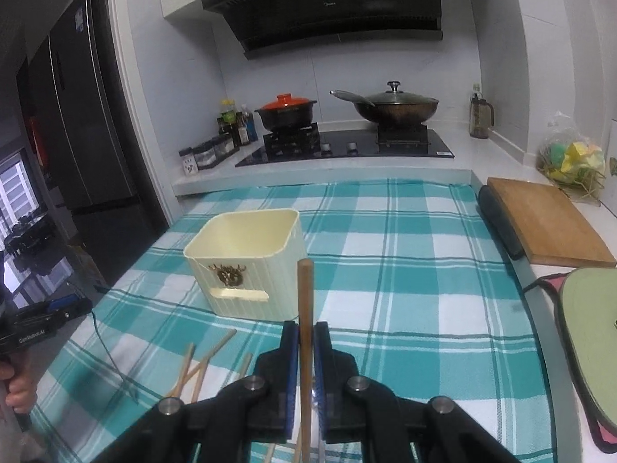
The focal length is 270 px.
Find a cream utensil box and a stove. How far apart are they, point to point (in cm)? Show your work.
Cream utensil box: at (246, 278), depth ~ 36.2 cm
Stove: at (344, 146), depth ~ 91.0 cm
Gap in the image plane ~ 47.3 cm
Depth gap = 91.0 - 36.2 = 54.8 cm
Straight-line distance = sqrt(gap in the image plane**2 + depth gap**2) = sqrt(47.3**2 + 54.8**2) = 72.4 cm
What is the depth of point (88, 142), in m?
0.862
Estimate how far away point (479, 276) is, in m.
0.399
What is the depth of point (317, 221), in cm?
63.3
